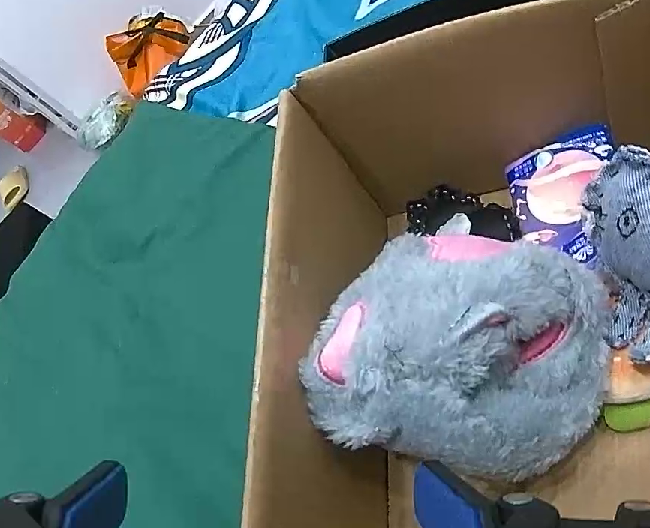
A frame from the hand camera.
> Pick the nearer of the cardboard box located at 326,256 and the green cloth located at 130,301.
cardboard box
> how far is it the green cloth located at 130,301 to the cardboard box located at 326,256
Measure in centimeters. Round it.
22
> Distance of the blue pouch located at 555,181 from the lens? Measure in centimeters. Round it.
20
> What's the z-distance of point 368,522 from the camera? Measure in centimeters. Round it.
18
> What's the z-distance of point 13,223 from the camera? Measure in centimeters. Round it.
104
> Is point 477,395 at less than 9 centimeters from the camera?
Nope
